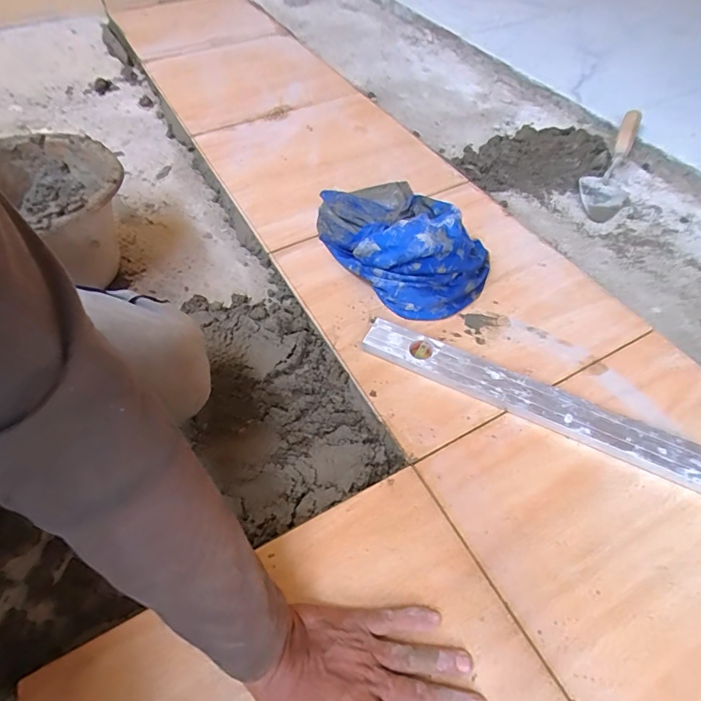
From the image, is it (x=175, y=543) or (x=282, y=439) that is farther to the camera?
(x=282, y=439)

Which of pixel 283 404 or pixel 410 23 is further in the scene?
pixel 410 23

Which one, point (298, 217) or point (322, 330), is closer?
point (322, 330)

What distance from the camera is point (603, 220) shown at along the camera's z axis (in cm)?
80.5

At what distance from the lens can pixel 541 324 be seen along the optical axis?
61.3cm

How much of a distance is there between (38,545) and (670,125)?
4.127 feet

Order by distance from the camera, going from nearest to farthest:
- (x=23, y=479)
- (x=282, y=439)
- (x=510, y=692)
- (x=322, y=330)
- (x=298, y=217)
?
1. (x=23, y=479)
2. (x=510, y=692)
3. (x=282, y=439)
4. (x=322, y=330)
5. (x=298, y=217)

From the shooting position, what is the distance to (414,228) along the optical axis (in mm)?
617

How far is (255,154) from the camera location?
907 millimetres

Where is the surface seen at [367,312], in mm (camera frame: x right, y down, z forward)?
(25, -54, 637)

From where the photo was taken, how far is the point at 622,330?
0.61 meters

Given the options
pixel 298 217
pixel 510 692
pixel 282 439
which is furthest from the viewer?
pixel 298 217

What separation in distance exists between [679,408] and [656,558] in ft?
0.62

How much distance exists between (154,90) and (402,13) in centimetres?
87.3

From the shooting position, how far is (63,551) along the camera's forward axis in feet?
1.56

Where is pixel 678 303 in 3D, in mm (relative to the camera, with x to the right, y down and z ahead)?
(493, -70, 680)

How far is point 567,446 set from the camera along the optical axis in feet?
1.67

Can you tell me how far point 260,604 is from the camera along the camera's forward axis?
0.33 m

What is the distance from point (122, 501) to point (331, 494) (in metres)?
0.28

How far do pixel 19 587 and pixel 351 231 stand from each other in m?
0.61

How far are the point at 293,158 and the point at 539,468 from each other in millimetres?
704

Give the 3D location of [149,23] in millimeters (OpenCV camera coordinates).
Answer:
(-608, -990, 1370)

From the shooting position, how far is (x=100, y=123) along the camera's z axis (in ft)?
3.36
